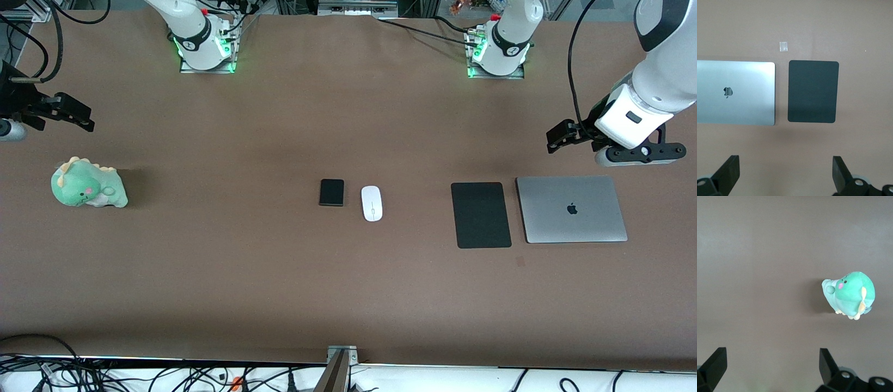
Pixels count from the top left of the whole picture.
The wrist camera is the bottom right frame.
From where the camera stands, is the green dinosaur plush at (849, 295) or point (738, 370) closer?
the green dinosaur plush at (849, 295)

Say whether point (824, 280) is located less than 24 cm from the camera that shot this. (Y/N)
N

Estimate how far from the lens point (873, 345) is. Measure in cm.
65.3 cm

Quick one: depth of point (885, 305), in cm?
62.5 cm

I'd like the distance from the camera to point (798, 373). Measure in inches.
25.7 in

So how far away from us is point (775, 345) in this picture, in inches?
24.4 in

